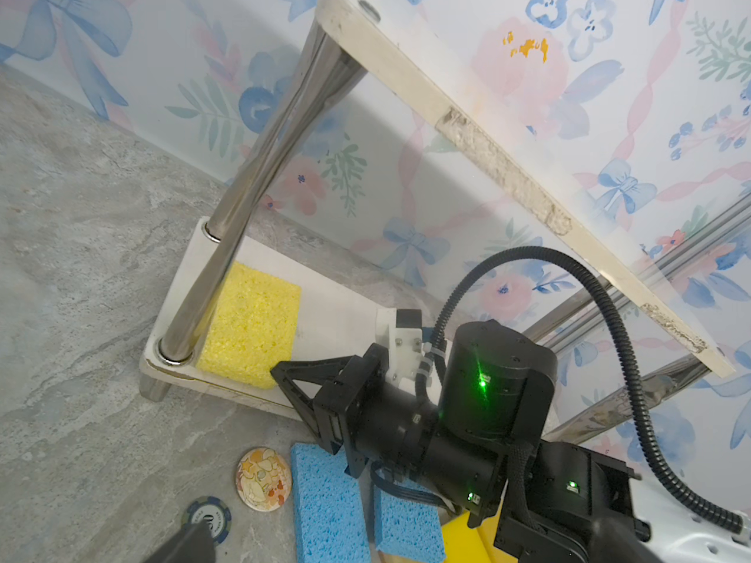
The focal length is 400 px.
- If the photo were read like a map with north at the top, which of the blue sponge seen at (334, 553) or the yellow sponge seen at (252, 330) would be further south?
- the blue sponge
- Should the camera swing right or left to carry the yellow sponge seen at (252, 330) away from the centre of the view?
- right
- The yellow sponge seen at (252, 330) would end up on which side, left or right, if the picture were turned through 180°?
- right
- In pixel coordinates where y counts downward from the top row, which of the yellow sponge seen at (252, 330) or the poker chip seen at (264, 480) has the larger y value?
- the poker chip
